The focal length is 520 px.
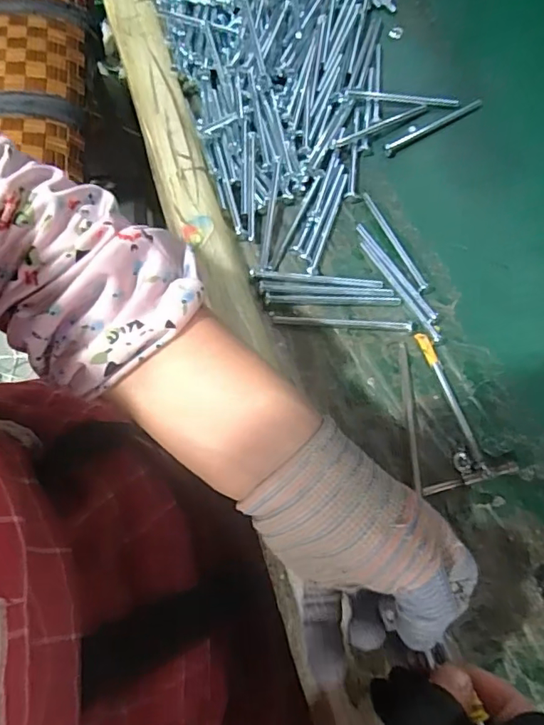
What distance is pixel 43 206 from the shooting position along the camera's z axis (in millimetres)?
235

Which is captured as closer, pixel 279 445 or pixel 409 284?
pixel 279 445

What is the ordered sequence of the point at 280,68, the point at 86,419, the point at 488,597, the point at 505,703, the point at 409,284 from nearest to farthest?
the point at 505,703, the point at 488,597, the point at 86,419, the point at 409,284, the point at 280,68

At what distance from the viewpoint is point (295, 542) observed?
233mm

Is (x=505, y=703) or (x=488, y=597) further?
(x=488, y=597)

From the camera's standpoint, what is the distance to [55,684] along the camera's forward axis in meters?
0.23

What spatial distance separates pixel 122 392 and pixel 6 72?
751 millimetres

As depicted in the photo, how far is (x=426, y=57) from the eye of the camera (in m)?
0.48

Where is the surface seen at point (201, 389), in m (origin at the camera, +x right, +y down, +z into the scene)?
(-0.032, 0.012, 0.239)

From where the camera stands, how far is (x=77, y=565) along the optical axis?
27.9cm

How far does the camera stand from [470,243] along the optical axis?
406 mm

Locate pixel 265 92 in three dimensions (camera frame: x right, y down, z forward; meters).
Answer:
(-0.005, -0.238, 0.462)

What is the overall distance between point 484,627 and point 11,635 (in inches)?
10.05

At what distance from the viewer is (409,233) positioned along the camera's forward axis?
0.41 m

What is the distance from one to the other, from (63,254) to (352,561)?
18.4 centimetres

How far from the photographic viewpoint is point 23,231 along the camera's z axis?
236 millimetres

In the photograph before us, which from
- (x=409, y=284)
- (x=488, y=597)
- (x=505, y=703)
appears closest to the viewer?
(x=505, y=703)

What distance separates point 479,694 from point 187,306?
0.22m

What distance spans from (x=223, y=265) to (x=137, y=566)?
8.36 inches

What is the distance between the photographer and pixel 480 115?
17.82 inches

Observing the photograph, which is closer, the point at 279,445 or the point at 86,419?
the point at 279,445

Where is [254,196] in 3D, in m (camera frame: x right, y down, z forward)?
(-0.015, -0.140, 0.440)

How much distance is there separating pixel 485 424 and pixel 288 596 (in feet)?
0.56
